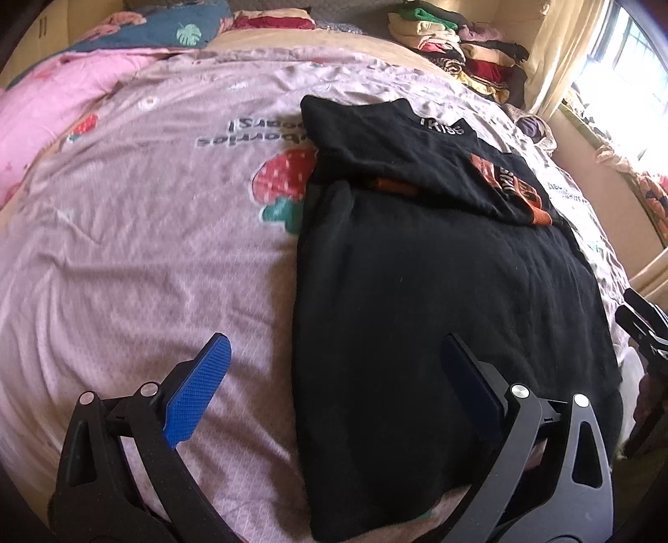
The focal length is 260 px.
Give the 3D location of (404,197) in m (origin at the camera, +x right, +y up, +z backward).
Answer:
(0.065, 0.064, -0.225)

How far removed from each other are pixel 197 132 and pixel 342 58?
0.46 m

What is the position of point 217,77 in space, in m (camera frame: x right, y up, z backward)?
(-0.213, 0.346, -0.342)

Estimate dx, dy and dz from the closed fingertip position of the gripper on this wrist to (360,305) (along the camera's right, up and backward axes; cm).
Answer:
(1.7, 1.2, -2.1)

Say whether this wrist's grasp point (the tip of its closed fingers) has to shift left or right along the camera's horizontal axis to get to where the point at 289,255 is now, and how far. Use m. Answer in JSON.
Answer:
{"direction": "left", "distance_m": 0.029}

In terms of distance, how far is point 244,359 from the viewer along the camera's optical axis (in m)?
0.13

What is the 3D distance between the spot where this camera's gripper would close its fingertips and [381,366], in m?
0.04

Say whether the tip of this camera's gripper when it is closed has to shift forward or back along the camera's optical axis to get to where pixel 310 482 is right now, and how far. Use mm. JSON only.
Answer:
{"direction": "back", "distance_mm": 32}

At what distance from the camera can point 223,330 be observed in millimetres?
133

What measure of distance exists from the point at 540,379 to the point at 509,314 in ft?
0.23

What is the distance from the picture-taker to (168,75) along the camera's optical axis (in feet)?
1.05

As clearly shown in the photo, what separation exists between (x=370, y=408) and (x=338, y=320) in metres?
0.05

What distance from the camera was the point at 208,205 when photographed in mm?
186

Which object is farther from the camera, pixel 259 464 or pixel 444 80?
pixel 444 80

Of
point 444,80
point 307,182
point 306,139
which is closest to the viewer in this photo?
point 307,182

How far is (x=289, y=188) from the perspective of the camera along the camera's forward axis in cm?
21.4

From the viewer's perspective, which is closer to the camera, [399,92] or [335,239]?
[335,239]

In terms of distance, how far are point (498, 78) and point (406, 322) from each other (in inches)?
80.23

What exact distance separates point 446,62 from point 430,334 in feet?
5.67

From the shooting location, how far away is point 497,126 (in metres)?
0.51

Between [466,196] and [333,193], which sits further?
[466,196]

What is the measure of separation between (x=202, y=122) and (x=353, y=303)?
0.905 ft

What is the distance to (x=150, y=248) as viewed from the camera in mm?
154

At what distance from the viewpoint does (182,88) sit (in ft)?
0.99

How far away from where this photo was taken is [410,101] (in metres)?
0.42

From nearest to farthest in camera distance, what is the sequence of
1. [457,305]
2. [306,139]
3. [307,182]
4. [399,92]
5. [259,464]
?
[259,464] → [457,305] → [307,182] → [306,139] → [399,92]

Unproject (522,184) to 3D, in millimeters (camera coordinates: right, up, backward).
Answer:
(275, 119, -287)
